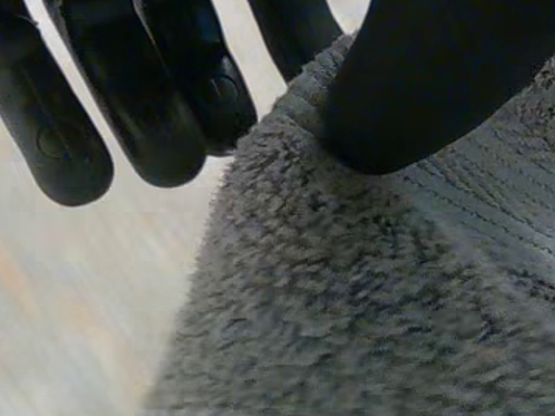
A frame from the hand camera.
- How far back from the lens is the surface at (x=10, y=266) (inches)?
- roughly 21 in
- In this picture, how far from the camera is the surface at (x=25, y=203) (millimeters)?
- roughly 538 mm
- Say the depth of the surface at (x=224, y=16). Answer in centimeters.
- roughly 58 cm
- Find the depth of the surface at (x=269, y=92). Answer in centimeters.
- roughly 56 cm
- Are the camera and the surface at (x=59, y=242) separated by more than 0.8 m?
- no
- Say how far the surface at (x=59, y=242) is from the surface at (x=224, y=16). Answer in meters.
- roughly 0.26 m
